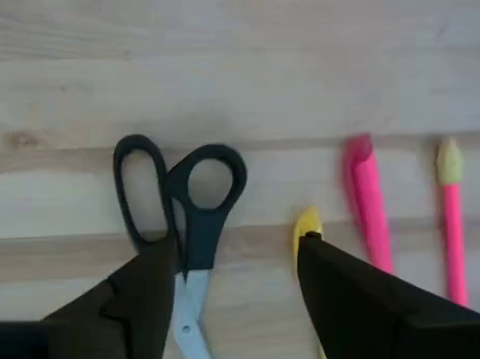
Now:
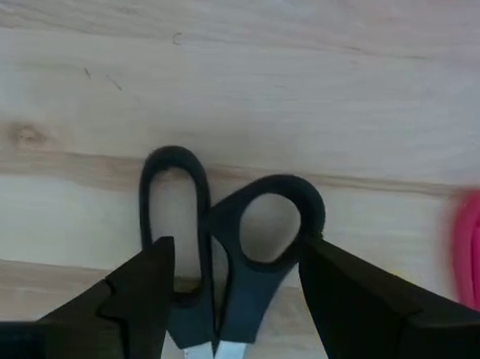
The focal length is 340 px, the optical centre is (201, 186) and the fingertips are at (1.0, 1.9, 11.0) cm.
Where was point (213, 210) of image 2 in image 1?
[168, 176]
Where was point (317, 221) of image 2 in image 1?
[241, 174]
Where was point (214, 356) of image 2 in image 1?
[186, 282]
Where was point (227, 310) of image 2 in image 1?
[189, 248]
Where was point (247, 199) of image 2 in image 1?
[191, 165]
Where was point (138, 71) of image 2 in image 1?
[101, 82]
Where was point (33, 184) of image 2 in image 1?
[34, 177]
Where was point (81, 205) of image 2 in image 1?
[71, 187]
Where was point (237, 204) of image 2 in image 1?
[185, 169]
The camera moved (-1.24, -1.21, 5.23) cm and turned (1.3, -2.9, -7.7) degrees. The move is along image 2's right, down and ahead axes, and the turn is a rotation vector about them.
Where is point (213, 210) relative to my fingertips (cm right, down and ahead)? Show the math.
In image 1: (168, 176)
Lens distortion: small
Corrected for the turn = (168, 176) rotated by (-1.3, 2.9, 7.7) degrees = (186, 181)
Disparity in y = 181 - 210 = -29 px
Pixels from centre = 181 - 186 = -5 px
Depth = (focal length * move down - pixels from centre * move ahead) / disparity = (340 * (-1.21) - (-5) * 5.23) / (-29) = (-411.4 - (-26.15)) / (-29) = -385.25 / (-29) = 13.3 cm
Right of the camera = (x - centre x) * depth / focal length = (213 - 201) * 13.3 / 340 = 0.5 cm
Down from the camera = (y - centre y) * depth / focal length = (210 - 186) * 13.3 / 340 = 0.9 cm
From the fingertips = (right, down, depth) - fingertips = (0.5, 0.9, 13.3) - (1.0, 1.9, 11.0) = (-0.5, -1.0, 2.3) cm
Is that point where the fingertips would close? no
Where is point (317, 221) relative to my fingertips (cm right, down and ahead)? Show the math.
In image 1: (241, 174)
Lens distortion: small
Corrected for the turn = (241, 174) rotated by (-1.3, 2.9, 7.7) degrees = (259, 188)
Disparity in x = 259 - 317 = -58 px
Pixels from centre = 259 - 201 = 58 px
Depth = (focal length * move right - pixels from centre * move ahead) / disparity = (340 * (-1.24) - 58 * 5.23) / (-58) = (-421.6 - 303.34) / (-58) = -724.94 / (-58) = 12.5 cm
Right of the camera = (x - centre x) * depth / focal length = (317 - 201) * 12.5 / 340 = 4.3 cm
Down from the camera = (y - centre y) * depth / focal length = (221 - 186) * 12.5 / 340 = 1.3 cm
From the fingertips = (right, down, depth) - fingertips = (4.3, 1.3, 12.5) - (1.0, 1.9, 11.0) = (3.3, -0.6, 1.5) cm
Is that point where the fingertips would close? no
